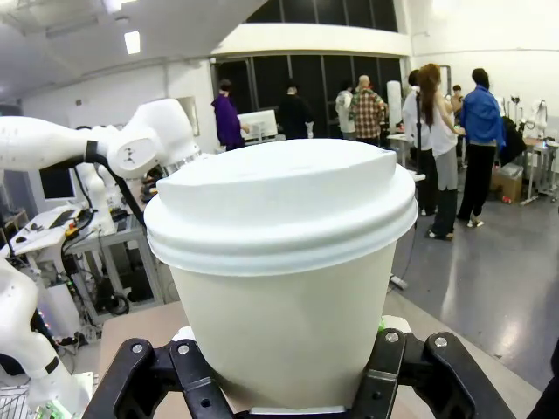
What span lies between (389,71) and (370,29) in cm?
125.9

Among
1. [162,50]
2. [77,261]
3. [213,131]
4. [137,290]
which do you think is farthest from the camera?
[213,131]

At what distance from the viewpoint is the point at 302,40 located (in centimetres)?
626.3

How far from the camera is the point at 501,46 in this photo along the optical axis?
475.4cm

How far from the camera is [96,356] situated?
6.078ft

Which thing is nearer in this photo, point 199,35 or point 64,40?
point 64,40

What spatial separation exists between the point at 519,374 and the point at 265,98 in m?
6.48

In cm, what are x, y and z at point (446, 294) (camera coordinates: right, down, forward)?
(122.1, 56.4, 206.2)

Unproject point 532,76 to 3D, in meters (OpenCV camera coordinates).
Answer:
(4.981, -2.784, 4.361)

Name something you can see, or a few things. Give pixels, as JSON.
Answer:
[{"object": "white cup", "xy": [284, 280]}]

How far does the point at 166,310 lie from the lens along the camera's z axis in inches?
35.05

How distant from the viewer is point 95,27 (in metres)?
2.58

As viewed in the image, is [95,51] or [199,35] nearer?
[95,51]

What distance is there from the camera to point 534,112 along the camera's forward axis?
330.1cm

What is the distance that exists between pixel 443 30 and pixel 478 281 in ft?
21.98

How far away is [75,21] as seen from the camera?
217.6 cm

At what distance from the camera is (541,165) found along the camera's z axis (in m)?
3.51

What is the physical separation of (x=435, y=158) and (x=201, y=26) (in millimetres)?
3403
